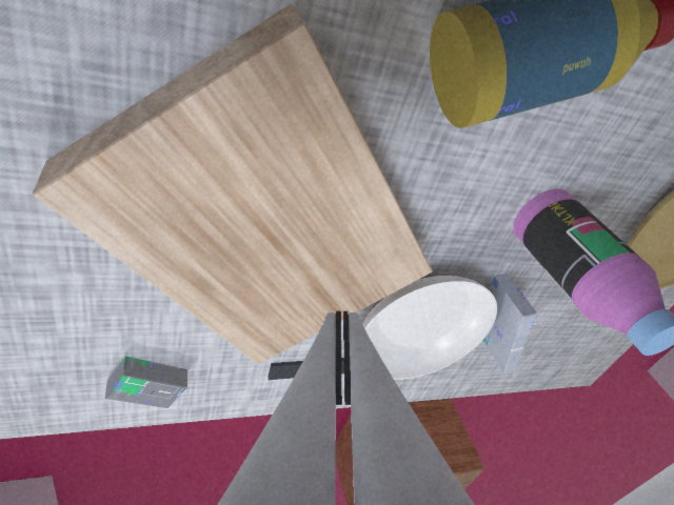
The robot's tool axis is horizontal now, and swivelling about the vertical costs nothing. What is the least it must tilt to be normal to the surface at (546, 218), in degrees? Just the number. 0
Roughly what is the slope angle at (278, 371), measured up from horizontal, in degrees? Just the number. 1
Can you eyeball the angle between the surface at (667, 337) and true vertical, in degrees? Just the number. 90
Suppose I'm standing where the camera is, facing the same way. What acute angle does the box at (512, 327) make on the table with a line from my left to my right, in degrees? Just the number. 87
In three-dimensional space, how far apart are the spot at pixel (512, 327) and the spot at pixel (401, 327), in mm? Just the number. 98
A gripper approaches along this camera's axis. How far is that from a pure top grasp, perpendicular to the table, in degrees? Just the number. 44
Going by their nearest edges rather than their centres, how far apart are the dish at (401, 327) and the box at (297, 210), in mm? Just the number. 16
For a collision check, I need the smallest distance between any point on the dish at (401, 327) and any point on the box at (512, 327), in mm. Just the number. 9
